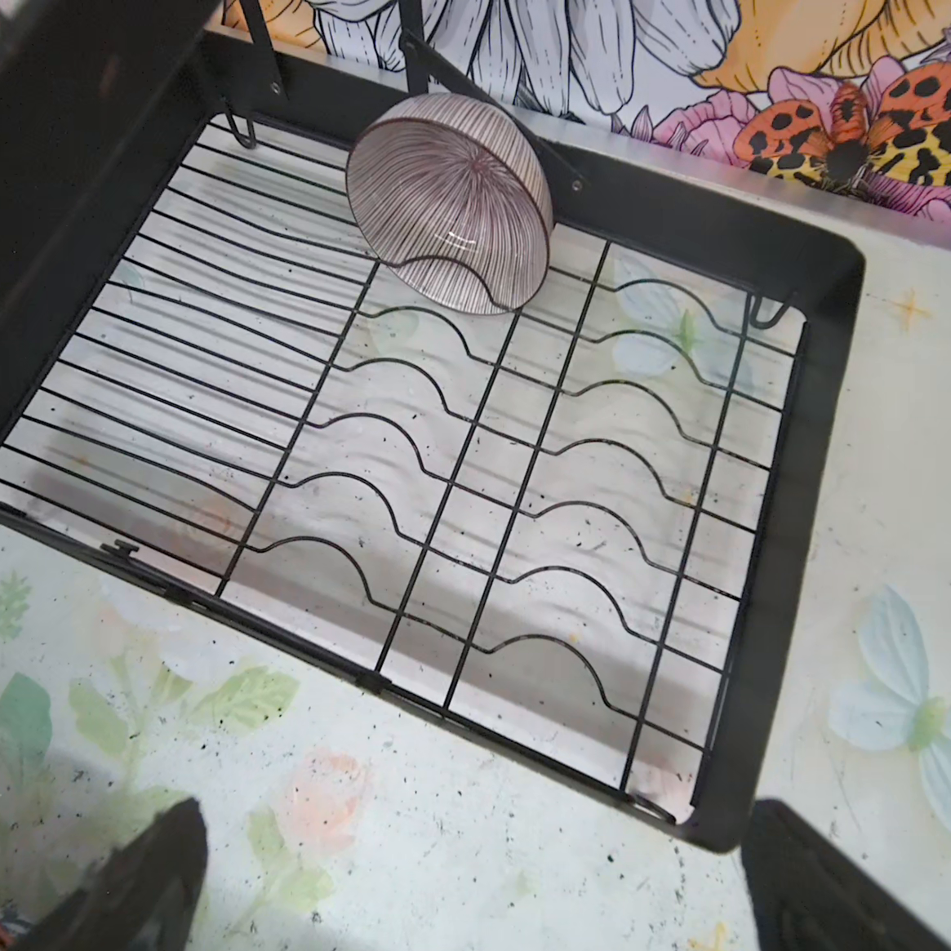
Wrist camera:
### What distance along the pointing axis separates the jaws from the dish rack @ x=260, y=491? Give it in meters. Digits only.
0.222

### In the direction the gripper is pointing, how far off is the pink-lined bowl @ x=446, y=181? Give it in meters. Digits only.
0.292

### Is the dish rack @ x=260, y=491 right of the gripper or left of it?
left

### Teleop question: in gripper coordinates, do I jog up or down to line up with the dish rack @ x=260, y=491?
down

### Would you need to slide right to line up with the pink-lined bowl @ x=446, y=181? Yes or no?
No.

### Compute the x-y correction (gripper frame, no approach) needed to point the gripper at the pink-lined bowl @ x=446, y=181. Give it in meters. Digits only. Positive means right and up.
-0.013, 0.107

